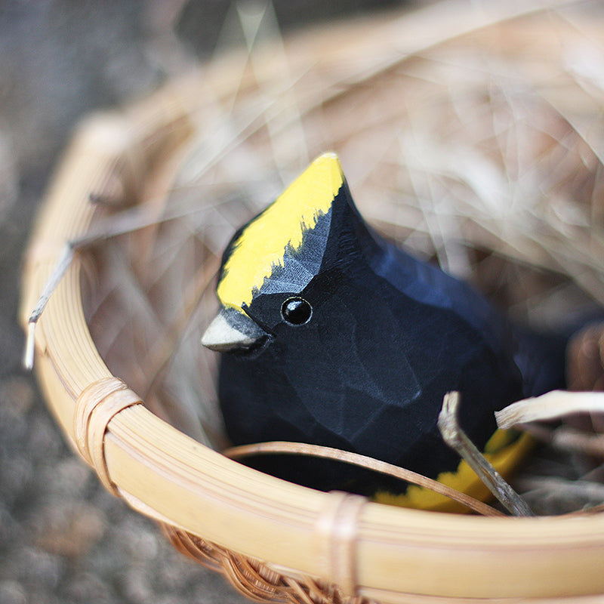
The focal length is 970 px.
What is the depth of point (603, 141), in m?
0.187
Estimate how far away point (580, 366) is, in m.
0.169
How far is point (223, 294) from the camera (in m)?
0.141
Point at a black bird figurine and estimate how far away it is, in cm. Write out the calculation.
Pixel: (362, 346)
Endpoints: (223, 256), (519, 452)
Span in pixels = √((519 - 223)² + (452 - 256)²) = 355 px
Actual span ≈ 5.2 cm
Distance from the camera = focal length · actual span / span in pixels = 970 · 5.2 / 355 = 14.2 cm
